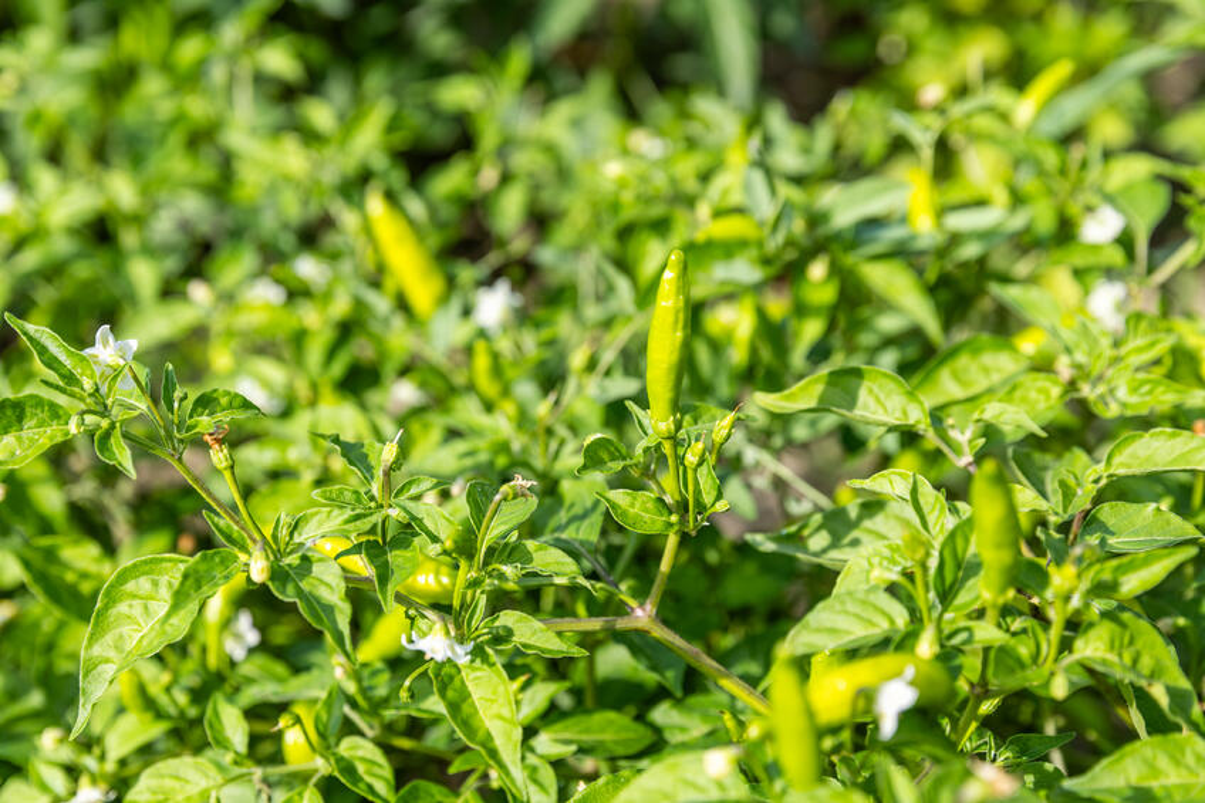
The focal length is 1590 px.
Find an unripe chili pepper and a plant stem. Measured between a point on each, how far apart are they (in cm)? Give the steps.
Unripe chili pepper: at (668, 346), depth ≈ 36.2 cm
Plant stem: at (674, 645), depth ≈ 37.1 cm
Offset across the image ≈ 7.0 cm
Depth offset = 37.1 − 36.2 = 0.9 cm
Distance = √(offset across the image² + depth offset²) = √(7.0² + 0.9²) = 7.1 cm
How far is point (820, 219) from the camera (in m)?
0.494
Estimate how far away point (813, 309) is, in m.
0.483
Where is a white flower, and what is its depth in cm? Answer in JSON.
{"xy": [894, 701], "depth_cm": 31.5}
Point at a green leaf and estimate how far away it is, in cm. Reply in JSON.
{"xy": [853, 397], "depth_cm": 40.0}
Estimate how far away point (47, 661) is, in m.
0.462
